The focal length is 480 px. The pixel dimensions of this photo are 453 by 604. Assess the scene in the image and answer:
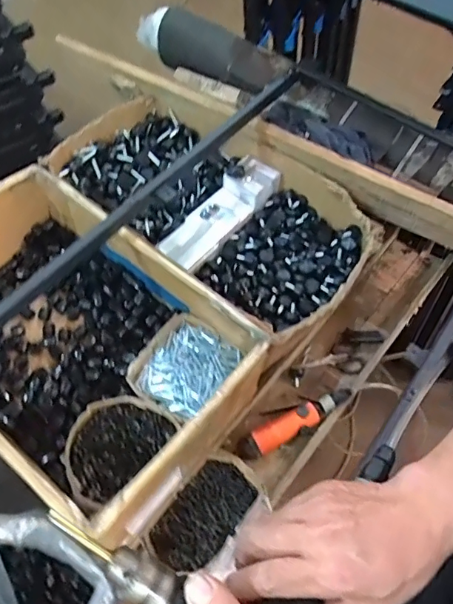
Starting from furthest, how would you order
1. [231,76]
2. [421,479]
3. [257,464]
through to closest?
[231,76]
[257,464]
[421,479]

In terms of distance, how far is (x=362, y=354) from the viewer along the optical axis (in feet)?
3.001

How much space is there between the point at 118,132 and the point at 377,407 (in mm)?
1072

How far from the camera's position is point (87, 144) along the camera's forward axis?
981 millimetres

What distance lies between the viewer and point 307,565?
34.2 centimetres

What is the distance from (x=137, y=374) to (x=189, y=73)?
71.9 cm

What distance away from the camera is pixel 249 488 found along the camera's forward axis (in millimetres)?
720

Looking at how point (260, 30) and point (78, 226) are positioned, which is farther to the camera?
point (260, 30)

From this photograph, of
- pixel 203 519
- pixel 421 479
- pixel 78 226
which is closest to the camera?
pixel 421 479

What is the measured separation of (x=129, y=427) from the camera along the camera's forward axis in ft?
2.336

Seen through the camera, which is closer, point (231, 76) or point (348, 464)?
point (231, 76)

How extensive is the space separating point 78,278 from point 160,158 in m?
0.323

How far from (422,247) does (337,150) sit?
0.966 feet

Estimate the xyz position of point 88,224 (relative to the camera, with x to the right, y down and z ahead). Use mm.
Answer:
(-247, -138, 866)

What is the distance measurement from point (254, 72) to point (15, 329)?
2.335ft

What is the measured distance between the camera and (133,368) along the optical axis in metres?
0.747

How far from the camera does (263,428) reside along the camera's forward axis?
2.623 feet

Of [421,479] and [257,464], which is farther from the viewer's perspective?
[257,464]

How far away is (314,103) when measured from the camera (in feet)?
3.256

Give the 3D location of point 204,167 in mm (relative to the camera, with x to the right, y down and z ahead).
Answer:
(-46, -284, 1024)

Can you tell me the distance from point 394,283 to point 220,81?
0.586 metres

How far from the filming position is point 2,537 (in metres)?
0.563

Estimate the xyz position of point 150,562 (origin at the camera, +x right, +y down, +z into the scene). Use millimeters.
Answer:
(-54, 184, 343)
